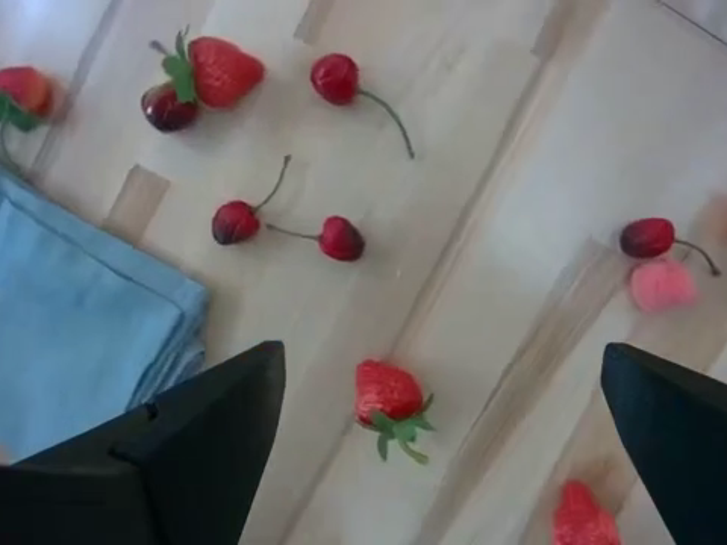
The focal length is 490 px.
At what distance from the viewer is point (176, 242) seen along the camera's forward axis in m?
0.264

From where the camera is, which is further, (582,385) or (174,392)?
(582,385)

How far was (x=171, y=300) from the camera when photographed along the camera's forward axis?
25.3 cm

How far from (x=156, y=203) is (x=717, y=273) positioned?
0.285 meters

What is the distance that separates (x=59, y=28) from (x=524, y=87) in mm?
243

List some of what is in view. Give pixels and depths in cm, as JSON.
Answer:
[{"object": "blue cloth", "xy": [34, 327], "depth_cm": 26.6}, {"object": "strawberry", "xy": [390, 397], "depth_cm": 22.3}]

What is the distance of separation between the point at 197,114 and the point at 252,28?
0.052 meters

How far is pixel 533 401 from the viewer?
24.0cm

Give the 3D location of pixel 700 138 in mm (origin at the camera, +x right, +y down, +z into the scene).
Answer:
(163, -65, 224)

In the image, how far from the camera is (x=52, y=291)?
263mm

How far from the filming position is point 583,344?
0.236 meters

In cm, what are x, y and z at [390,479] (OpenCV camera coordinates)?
(1.4, 10.7, 25.2)

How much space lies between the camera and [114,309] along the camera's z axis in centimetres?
25.8

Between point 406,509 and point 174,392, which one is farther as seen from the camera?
point 406,509

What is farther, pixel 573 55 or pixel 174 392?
pixel 573 55

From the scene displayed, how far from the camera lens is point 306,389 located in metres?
0.256

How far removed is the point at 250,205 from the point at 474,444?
0.168 metres

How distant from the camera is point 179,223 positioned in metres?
0.263
